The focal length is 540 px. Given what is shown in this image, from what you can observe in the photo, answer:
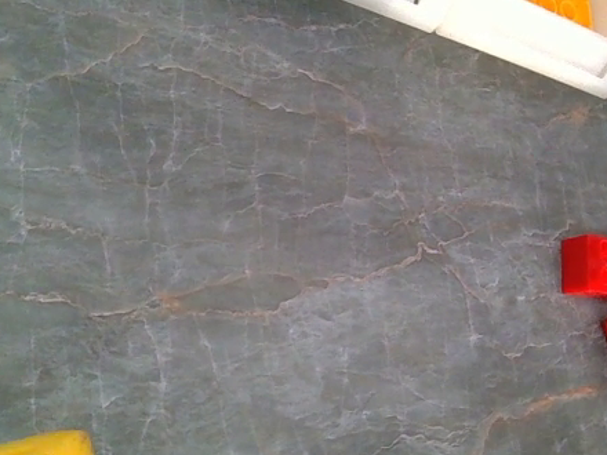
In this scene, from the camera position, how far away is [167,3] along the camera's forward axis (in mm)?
245

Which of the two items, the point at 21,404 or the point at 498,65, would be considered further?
the point at 498,65

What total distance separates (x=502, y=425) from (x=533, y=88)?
0.641ft

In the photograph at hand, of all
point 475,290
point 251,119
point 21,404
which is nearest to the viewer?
point 21,404

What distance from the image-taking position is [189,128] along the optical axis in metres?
0.237

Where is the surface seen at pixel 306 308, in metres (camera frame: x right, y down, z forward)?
(0.002, 0.036, 0.239)

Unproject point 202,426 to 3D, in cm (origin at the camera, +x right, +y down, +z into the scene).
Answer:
(-4.0, 7.9, 21.4)

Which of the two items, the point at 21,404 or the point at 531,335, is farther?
the point at 531,335

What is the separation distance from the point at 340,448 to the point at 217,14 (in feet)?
0.659

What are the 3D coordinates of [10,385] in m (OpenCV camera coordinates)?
(-0.102, 0.055, 0.195)

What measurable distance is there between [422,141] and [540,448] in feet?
0.566

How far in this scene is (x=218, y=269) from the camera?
0.751 feet

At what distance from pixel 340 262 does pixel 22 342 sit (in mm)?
129

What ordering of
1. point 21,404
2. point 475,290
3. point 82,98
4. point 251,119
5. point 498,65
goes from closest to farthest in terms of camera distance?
point 21,404, point 82,98, point 251,119, point 475,290, point 498,65

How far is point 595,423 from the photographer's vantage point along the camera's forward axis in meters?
0.285

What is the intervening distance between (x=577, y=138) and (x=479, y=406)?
17.8cm

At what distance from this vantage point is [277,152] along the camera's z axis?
25.0 cm

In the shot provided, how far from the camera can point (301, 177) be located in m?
0.251

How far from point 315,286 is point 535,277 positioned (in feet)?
0.433

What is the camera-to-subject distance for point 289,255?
0.241m

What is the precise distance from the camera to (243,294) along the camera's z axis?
230 millimetres

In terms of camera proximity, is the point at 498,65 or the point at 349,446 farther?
the point at 498,65

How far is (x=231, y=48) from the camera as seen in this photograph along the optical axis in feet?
0.826
